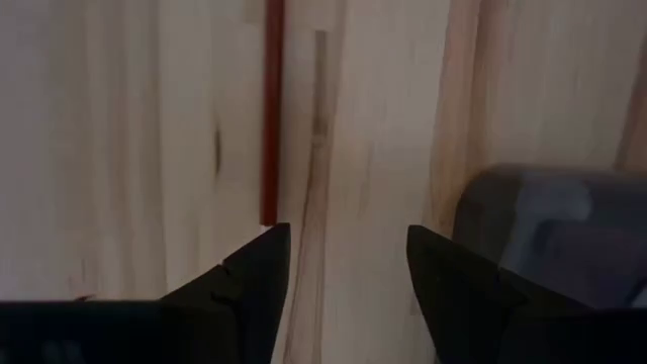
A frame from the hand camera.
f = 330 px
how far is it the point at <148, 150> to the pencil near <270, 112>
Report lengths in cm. Around 5.1 centimeters, point to point.
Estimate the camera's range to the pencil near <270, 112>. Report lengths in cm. About 13.2 centimeters from the camera.
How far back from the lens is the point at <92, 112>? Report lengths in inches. Close to 4.9 inches.
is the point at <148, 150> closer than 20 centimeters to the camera Yes.
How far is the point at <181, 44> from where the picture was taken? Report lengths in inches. 4.8 inches from the camera.
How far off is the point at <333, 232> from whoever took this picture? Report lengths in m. The camera is 0.145 meters from the point at <333, 232>.
